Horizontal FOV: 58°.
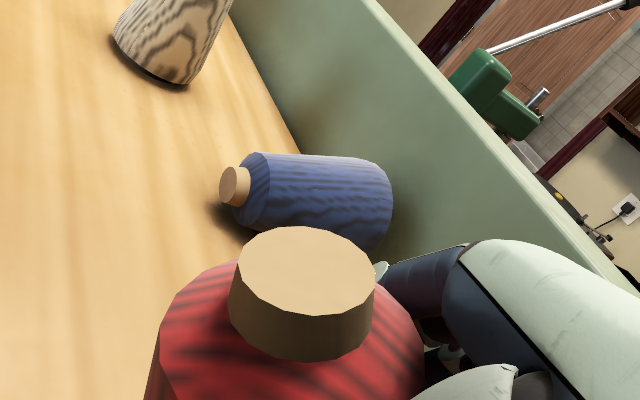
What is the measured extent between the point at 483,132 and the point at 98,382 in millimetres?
341

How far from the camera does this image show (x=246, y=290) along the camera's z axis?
102mm

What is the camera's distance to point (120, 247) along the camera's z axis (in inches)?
12.83

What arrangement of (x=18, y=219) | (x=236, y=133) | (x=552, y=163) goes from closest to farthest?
(x=18, y=219) → (x=236, y=133) → (x=552, y=163)

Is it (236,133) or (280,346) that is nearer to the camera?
(280,346)

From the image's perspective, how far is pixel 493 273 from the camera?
103 millimetres

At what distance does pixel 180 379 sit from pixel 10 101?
0.32 metres

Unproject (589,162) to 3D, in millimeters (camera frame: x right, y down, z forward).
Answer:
(986, -137, 2125)

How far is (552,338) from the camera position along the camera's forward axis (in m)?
0.08

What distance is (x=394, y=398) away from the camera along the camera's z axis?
0.347ft

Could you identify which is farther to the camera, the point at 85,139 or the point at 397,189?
the point at 397,189

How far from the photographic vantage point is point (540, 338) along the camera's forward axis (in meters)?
0.08

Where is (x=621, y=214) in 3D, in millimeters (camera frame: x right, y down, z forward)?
(1023, 49, 1972)

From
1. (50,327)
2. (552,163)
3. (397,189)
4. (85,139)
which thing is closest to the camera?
(50,327)

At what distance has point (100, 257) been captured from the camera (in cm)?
31.0

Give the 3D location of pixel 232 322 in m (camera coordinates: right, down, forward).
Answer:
(-0.016, 0.023, 0.107)

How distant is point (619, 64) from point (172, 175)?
5.62 m

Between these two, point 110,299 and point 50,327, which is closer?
point 50,327

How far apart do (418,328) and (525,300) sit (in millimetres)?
75

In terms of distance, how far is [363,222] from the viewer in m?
0.43

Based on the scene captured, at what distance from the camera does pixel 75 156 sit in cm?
35.9

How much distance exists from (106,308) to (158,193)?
0.12m

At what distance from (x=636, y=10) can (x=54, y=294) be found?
3.60 m
